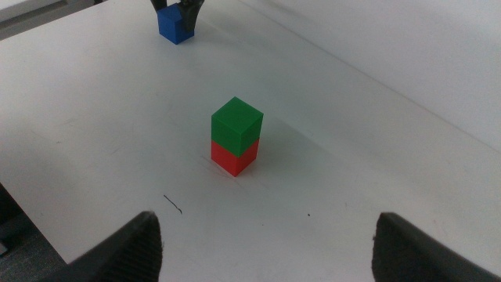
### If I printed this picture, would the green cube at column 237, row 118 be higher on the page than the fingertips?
Yes.

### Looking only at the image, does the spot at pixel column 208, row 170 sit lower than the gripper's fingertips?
No.

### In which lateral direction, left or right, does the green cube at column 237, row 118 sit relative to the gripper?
Left.

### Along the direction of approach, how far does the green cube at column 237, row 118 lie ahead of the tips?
The green cube at column 237, row 118 is 34.7 cm ahead.

